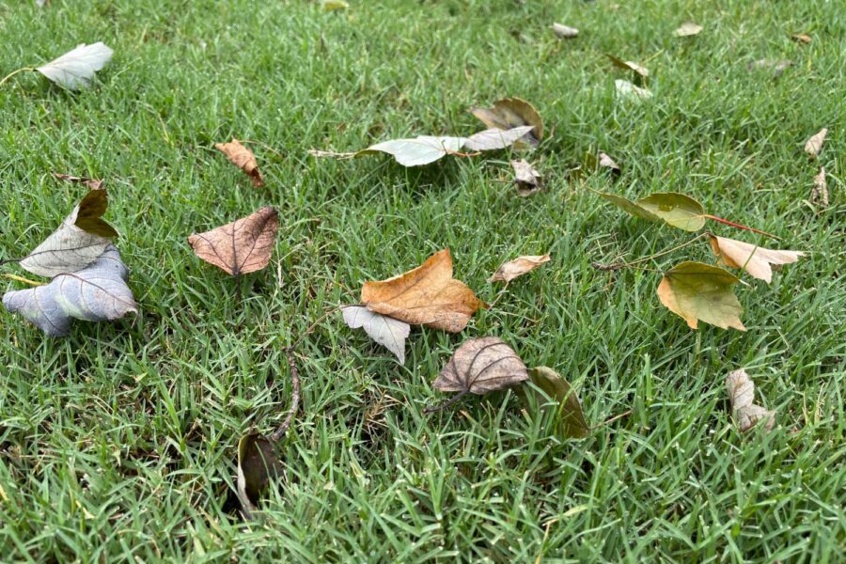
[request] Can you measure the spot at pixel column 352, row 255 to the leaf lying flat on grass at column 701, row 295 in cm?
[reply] Estimated: 20.8 cm.
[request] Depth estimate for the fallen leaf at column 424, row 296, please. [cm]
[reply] Looks like 55.7 cm.
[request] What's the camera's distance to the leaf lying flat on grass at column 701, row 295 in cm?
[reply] That's 55.3 cm.
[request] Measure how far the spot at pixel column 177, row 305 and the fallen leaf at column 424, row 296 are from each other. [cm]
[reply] Looks like 14.5 cm.
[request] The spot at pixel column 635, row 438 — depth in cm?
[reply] Close to 49.7 cm.
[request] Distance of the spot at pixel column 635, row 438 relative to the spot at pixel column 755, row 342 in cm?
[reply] About 10.6 cm apart.
